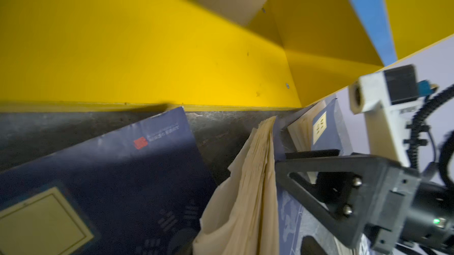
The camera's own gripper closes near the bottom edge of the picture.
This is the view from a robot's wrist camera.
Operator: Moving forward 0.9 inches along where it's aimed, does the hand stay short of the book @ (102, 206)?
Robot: no
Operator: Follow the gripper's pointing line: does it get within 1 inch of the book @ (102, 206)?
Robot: no
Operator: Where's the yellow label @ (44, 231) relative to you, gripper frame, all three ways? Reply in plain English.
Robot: I'd say 3.6 inches left, 0.9 inches up and 0.3 inches back.
